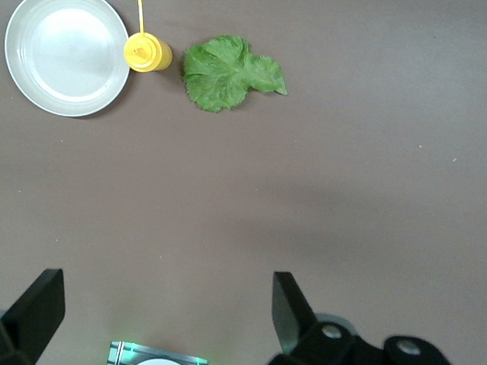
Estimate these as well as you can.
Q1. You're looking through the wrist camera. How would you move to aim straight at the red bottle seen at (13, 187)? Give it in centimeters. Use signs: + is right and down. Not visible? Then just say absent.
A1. absent

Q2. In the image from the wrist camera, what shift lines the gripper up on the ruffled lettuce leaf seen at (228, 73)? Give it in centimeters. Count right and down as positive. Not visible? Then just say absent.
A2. [6.7, -13.3]

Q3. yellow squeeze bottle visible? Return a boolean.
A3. true

